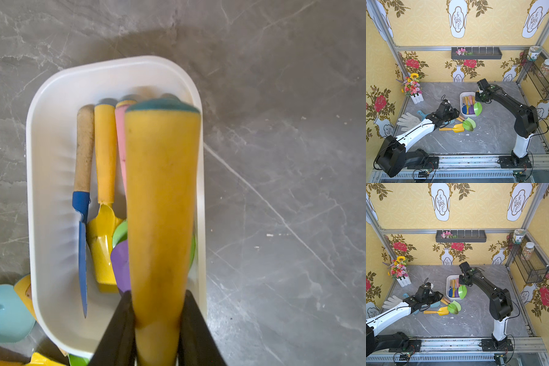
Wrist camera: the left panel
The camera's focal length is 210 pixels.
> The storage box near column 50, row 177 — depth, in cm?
19.6
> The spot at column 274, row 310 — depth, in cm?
23.0
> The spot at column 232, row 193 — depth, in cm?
23.0
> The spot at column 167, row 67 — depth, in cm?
16.9
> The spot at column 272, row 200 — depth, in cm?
22.8
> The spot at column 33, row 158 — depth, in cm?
17.8
